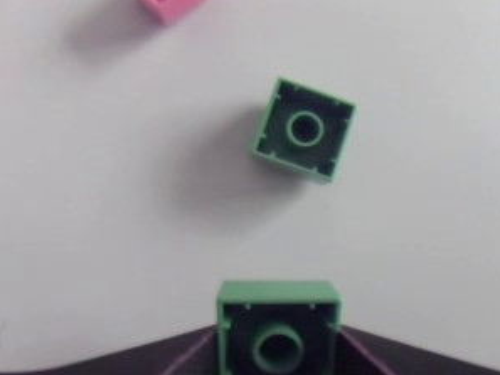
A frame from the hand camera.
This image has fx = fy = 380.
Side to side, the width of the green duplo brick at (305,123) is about 32 millimeters.
